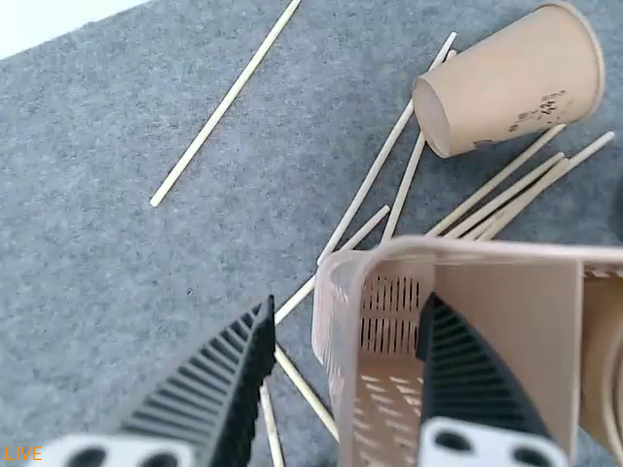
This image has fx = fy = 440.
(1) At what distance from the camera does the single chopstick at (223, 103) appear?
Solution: 31.9 cm
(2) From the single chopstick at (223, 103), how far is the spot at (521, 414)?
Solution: 28.7 cm
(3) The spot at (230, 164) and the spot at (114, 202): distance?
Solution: 8.5 cm
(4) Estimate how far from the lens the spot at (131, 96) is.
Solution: 32.4 cm
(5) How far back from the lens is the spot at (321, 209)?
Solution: 30.0 cm
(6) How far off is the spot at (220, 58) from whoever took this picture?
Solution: 32.7 cm
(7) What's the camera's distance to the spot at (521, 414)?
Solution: 8.4 cm
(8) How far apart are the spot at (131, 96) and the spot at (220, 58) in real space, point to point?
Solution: 7.1 cm
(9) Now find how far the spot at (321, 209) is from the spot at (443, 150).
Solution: 8.7 cm
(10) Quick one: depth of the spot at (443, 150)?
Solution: 27.0 cm
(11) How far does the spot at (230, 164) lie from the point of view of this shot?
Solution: 30.9 cm
